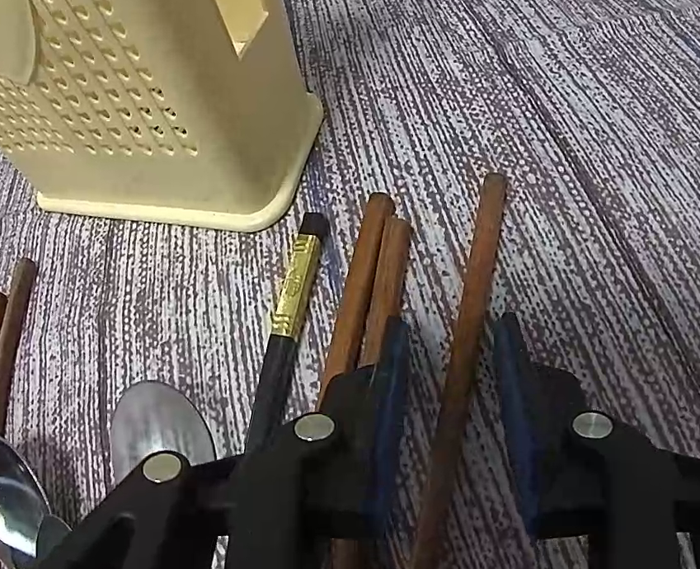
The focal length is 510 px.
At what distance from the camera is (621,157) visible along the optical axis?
0.469 ft

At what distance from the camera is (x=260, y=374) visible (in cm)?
13.5

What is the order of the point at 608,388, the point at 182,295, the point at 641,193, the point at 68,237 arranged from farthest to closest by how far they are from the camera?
the point at 68,237 → the point at 182,295 → the point at 641,193 → the point at 608,388

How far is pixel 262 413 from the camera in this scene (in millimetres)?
129

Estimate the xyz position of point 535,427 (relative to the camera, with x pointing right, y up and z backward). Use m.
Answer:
(0.029, -0.024, -0.076)

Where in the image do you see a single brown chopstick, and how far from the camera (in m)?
(465, 345), 0.127 m

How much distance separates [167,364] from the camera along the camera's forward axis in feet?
0.484

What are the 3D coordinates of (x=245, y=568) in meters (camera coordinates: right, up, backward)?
(-0.014, -0.035, -0.055)

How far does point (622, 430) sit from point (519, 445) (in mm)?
17

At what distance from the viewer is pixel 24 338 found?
0.547ft

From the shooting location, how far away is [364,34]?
204 mm

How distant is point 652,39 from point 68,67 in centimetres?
21.5

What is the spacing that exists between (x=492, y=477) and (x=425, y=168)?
0.319 ft

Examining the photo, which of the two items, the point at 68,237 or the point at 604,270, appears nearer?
the point at 604,270

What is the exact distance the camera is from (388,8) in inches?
8.24

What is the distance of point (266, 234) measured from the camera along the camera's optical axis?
162 millimetres

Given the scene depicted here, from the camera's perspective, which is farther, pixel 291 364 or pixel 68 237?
pixel 68 237

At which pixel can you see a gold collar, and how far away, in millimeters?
(292, 304), 141 millimeters

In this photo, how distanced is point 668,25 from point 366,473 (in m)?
0.215
